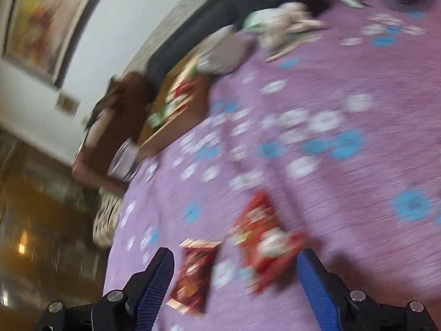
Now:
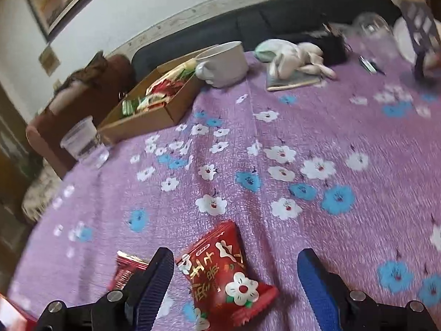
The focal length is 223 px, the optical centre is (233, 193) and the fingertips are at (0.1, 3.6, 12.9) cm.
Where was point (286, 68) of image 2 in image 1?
[274, 36]
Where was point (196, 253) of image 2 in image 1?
[241, 225]
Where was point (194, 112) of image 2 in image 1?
[214, 103]
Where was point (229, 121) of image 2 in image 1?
[243, 102]
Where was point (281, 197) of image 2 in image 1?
[298, 156]
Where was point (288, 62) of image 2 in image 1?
[273, 30]
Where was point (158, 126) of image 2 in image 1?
[188, 126]
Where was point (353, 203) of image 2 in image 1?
[362, 143]
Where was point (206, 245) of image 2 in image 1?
[247, 216]
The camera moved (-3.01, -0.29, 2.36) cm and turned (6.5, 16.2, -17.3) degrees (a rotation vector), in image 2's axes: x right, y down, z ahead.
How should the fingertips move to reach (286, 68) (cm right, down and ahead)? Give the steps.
Match in image 1: (274, 36)
Lens distortion: too large to triangulate
Depth ~ 27.0 cm
Right of the camera ~ 7.3 cm
Down from the camera ~ -17.3 cm
Offset = (right, down, depth) - fingertips = (7.3, -17.3, 27.0) - (0.1, 3.6, 12.9) = (7.2, -20.9, 14.1) cm
Is that point where the fingertips would close? no
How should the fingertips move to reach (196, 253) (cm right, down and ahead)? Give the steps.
Match in image 1: (241, 225)
Lens distortion: small
Corrected for the turn = (241, 225) rotated by (-6.5, -16.2, 17.3) degrees = (162, 244)
Shift in x = 162 - 196 = -34 px
Pixels from centre = 162 - 233 = -71 px
Depth = (focal length * move right - pixels from centre * move ahead) / shift = (223 * (-3.01) - (-71) * 2.36) / (-34) = (-671.23 - (-167.56)) / (-34) = -503.67 / (-34) = 14.8 cm
Right of the camera ~ -2.6 cm
Down from the camera ~ 4.2 cm
Offset = (right, down, depth) - fingertips = (-2.6, 4.2, 14.8) - (0.1, 3.6, 12.9) = (-2.7, 0.6, 1.9) cm
Is that point where the fingertips would close? no
